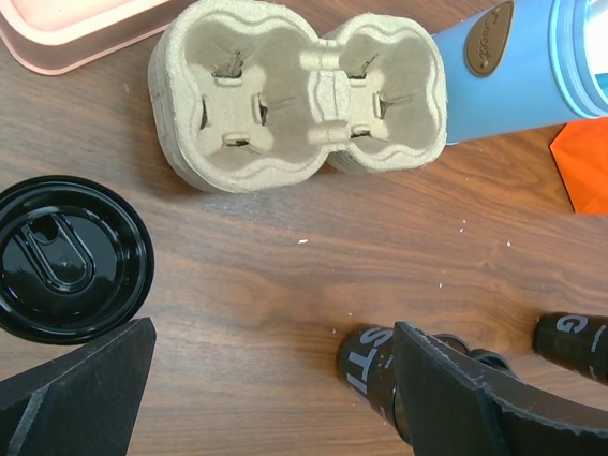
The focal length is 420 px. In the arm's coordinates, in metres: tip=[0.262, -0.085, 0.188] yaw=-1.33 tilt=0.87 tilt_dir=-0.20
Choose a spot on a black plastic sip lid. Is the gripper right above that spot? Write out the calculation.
Black plastic sip lid: pixel (59, 251)
Going straight down, the gripper lands at: (168, 277)
Error right in the picture: about -0.068 m
Error up in the picture: about 0.023 m
Picture right, in the arm's axes = (cos(yaw), sin(yaw)) = (cos(-1.33), sin(-1.33)) = (0.238, -0.971)
Picture up, in the arm's axes = (-sin(yaw), cos(yaw)) = (0.971, 0.238)
Move = error right * picture right + error up * picture up = -0.068 * (0.238, -0.971) + 0.023 * (0.971, 0.238) = (0.006, 0.072) m
Goal = tip + move = (0.262, -0.085) + (0.006, 0.072) = (0.268, -0.013) m
Length of the move = sqrt(0.006^2 + 0.072^2) = 0.072 m
Lined up (within 0.02 m)? 0.072 >= 0.02, so no
